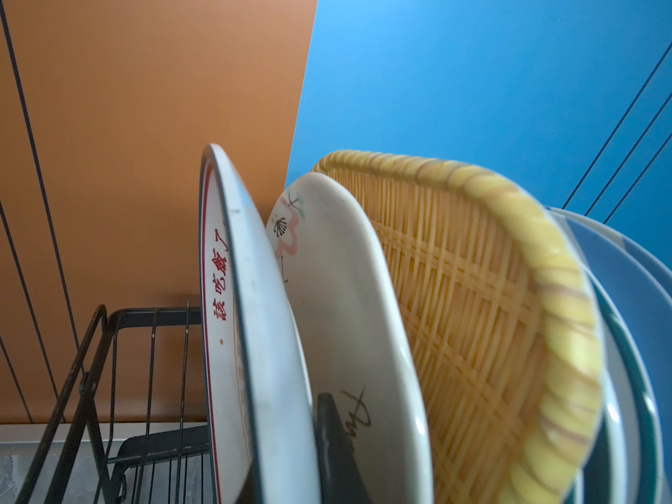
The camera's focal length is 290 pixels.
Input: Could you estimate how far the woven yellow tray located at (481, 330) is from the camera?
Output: 98mm
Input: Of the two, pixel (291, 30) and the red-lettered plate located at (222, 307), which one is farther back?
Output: Pixel (291, 30)
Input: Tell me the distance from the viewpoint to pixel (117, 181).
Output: 234mm
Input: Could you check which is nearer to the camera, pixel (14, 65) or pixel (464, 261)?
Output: Pixel (464, 261)
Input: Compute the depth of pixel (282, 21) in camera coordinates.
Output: 210mm
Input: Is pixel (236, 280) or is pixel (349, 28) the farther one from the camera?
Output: Pixel (349, 28)
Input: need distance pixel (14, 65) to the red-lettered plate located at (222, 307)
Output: 225mm
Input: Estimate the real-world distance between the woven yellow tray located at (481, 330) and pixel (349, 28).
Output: 225mm
